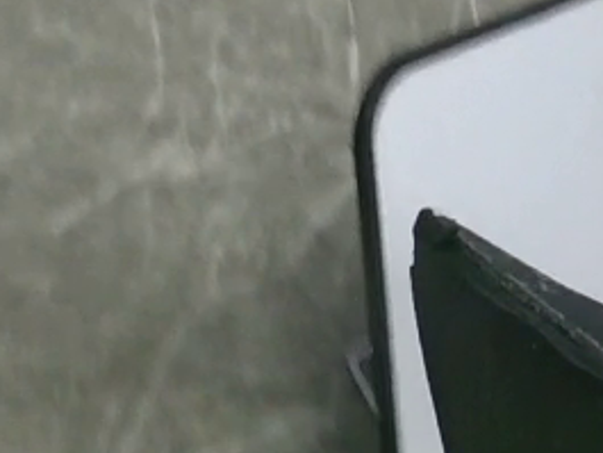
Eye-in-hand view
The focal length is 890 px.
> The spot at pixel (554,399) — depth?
10.0 centimetres from the camera.
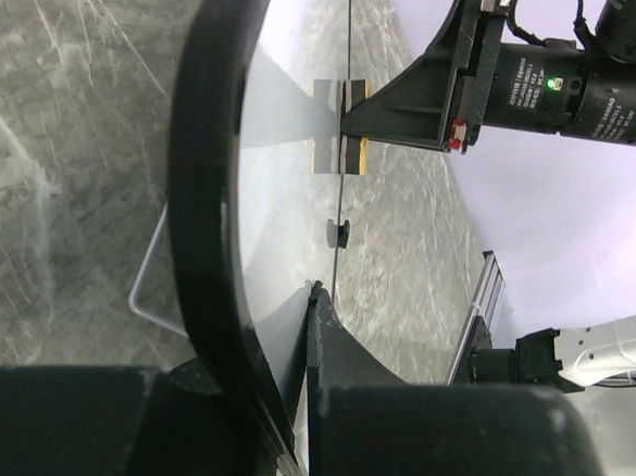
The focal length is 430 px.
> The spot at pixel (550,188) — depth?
75.6 centimetres from the camera.
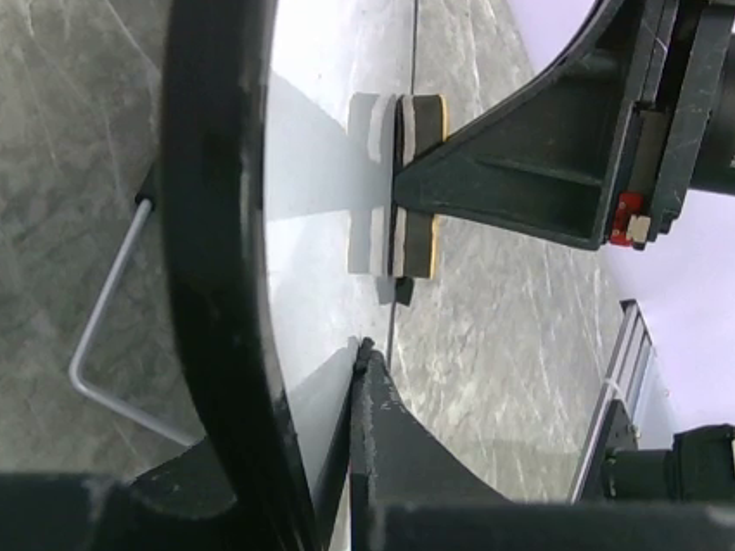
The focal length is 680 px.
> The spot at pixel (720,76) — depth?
22.1 centimetres from the camera.
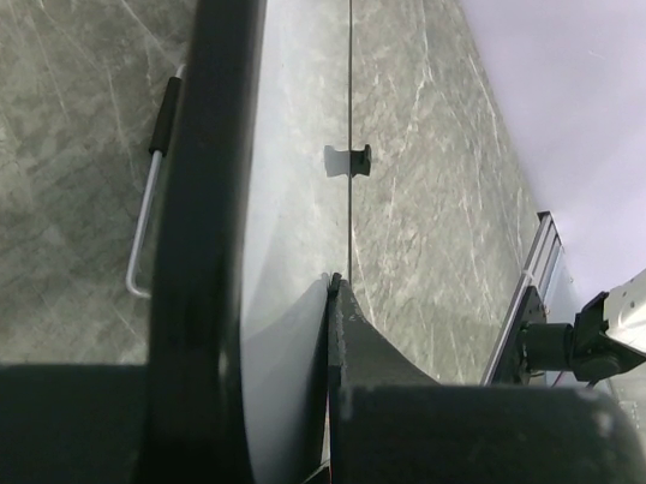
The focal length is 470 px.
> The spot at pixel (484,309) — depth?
57.7 centimetres from the camera.
